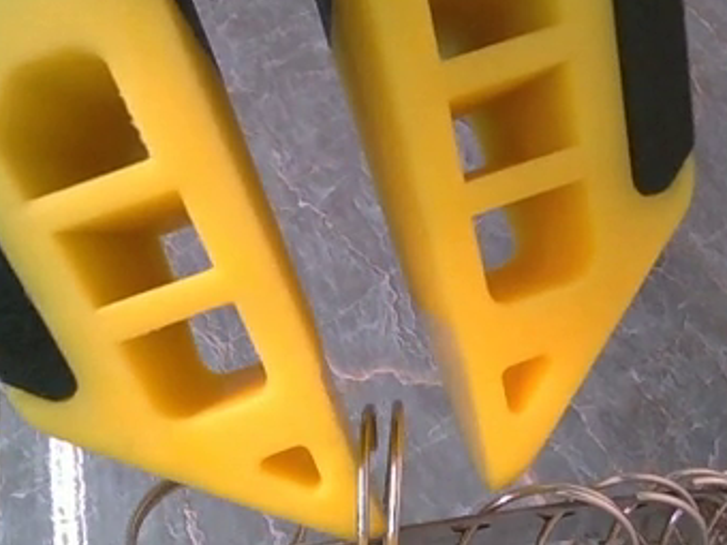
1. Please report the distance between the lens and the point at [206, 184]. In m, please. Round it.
0.07 m or so.
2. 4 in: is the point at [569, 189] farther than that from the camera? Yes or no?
No
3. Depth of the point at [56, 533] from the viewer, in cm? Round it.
About 28 cm from the camera.
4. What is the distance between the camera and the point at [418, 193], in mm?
Approximately 76 mm.
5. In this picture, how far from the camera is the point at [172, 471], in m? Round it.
Estimated at 0.08 m.
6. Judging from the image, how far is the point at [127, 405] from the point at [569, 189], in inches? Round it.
roughly 2 in
